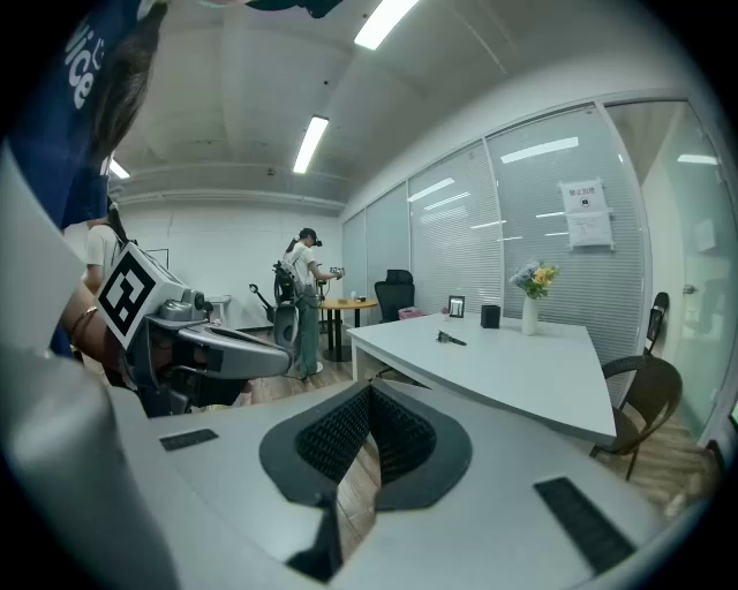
Identify the one closer to the camera: the point at (284,267) or the point at (321,357). -> The point at (284,267).
For this image, determine the depth of the point at (332,176). -> 2.91 meters.
How far away from the viewer does the point at (322,301) sit? -> 2.13 meters.
Please determine how far apart the point at (471,165) and the point at (332,176) are. -> 2.52 meters.
